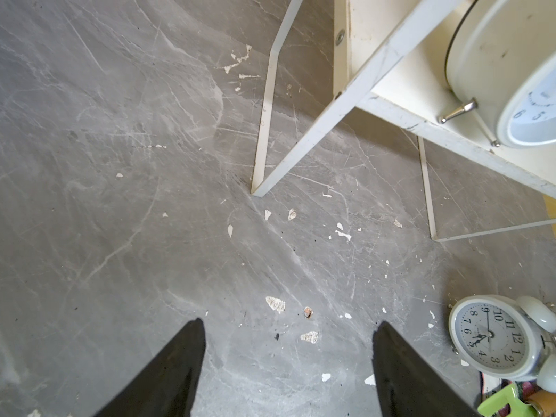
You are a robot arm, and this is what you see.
Input: How far is the spot at (x=453, y=143) from me, looking through this camera? Roughly is fine. Tell me briefly.
Output: Maybe 14 cm.
Input: Depth of the spot at (x=395, y=161) from the viewer? Roughly is fine. Tell me briefly.
Output: I'd estimate 36 cm.
Input: What's the range from the camera to the spot at (x=22, y=146)? Roughly is fine. Tell me briefly.
Output: I'd estimate 19 cm.
Input: What's the distance to the spot at (x=297, y=54) from the camera position? Roughly is fine. Tell me briefly.
Output: Roughly 34 cm from the viewpoint.
